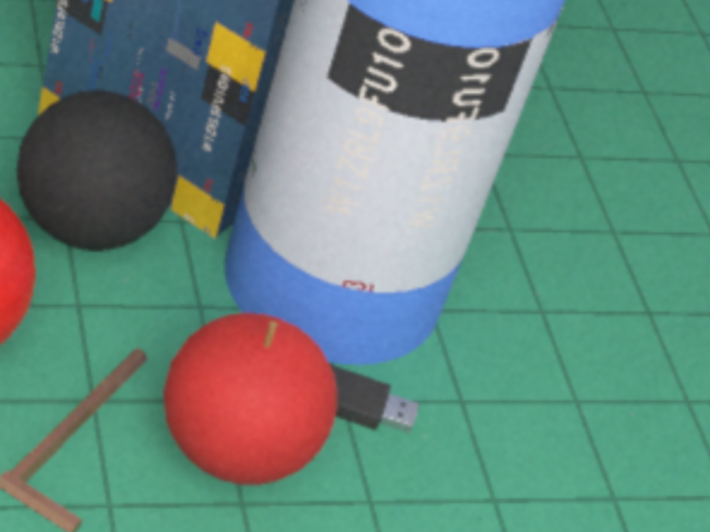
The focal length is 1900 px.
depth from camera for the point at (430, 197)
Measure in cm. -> About 67 centimeters.
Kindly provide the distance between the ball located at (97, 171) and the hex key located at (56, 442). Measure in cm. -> About 10 centimeters.
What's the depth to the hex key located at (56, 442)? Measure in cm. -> About 65 centimeters.
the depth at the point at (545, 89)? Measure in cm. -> About 88 centimeters.
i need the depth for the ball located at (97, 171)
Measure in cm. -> About 69 centimeters.
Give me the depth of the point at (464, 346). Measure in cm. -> About 74 centimeters.
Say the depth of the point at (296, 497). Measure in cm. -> About 67 centimeters.
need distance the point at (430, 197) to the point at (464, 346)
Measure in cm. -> About 10 centimeters.
